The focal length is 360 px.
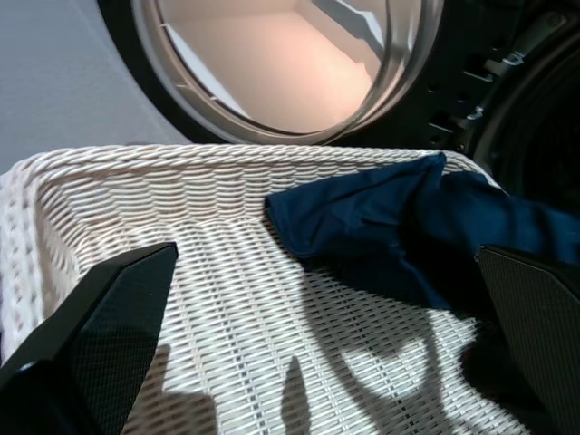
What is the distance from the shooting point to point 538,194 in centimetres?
41.4

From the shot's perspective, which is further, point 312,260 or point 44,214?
point 312,260

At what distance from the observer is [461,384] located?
0.968 feet

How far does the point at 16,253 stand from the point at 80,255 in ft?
0.237

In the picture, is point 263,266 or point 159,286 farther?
point 263,266

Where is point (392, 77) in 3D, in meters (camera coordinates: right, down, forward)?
(0.105, -0.144, 0.354)

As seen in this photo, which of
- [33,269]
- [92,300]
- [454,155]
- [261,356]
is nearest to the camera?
[92,300]

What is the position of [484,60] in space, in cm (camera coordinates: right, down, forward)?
(18.6, -15.3, 33.2)

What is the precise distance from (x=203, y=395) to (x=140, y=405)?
36 mm

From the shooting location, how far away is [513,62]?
339 millimetres

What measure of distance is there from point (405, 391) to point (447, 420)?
0.039 meters

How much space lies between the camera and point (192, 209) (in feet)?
0.941

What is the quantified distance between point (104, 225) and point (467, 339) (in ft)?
1.060

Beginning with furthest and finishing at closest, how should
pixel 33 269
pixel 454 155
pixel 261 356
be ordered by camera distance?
pixel 454 155, pixel 261 356, pixel 33 269

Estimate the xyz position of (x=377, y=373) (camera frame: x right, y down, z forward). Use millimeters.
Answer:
(69, 117, 272)

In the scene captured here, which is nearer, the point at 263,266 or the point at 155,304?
the point at 155,304

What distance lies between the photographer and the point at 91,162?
0.732ft

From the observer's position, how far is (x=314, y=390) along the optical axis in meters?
0.246

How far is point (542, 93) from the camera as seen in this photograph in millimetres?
352

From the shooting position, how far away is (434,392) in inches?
11.05

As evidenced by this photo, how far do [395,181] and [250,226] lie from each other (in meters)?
0.142

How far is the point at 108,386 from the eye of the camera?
71 millimetres

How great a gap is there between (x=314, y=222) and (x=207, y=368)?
144 millimetres
